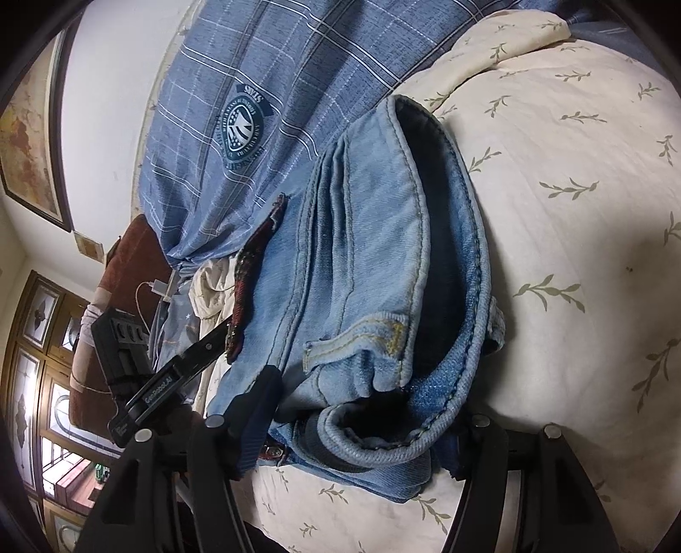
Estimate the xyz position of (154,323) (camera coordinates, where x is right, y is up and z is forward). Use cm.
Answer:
(-59.9, -7.6, 66.1)

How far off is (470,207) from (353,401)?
0.093 metres

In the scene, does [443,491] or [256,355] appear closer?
[443,491]

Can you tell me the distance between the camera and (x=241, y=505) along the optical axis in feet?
0.733

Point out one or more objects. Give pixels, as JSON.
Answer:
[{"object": "cream quilt", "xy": [574, 238]}]

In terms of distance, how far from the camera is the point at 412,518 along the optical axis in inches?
3.41

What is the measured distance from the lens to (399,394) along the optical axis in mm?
86

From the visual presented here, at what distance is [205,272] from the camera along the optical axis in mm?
545

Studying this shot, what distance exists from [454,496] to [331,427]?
6.3cm

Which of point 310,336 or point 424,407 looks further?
point 310,336

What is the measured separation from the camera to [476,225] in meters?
0.096

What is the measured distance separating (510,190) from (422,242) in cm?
5.2

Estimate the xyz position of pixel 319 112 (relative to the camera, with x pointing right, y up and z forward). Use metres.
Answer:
(-0.037, 0.268, 0.303)

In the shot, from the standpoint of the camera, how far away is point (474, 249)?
0.091 metres

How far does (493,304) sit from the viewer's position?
0.263ft

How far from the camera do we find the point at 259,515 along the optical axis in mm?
192

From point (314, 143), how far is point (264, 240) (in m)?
0.252

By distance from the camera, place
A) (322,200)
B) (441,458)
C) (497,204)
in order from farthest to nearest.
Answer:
(322,200) > (497,204) > (441,458)
